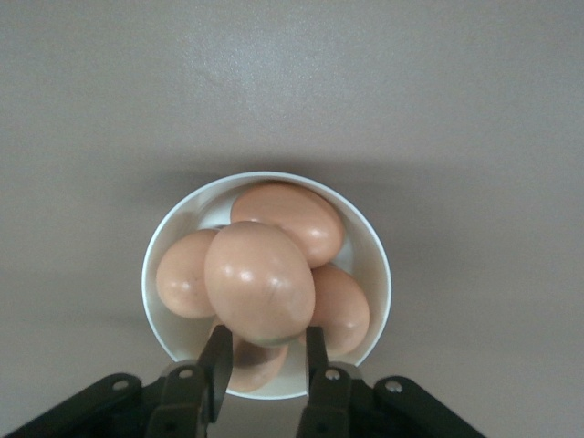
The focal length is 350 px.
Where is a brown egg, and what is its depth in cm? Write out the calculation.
Position in the image: (290, 207)
Opposite edges: (245, 191), (340, 246)
Size in the image = √((340 − 245)² + (246 − 191)²) = 110 px
True size ≈ 5.2 cm
Depth = focal length × true size / size in the image = 350 × 5.2 / 110 = 16.5 cm
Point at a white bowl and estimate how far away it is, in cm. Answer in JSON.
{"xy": [205, 209], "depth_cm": 18.1}
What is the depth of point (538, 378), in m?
0.23
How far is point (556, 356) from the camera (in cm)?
22.6
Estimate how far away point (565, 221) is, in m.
0.20
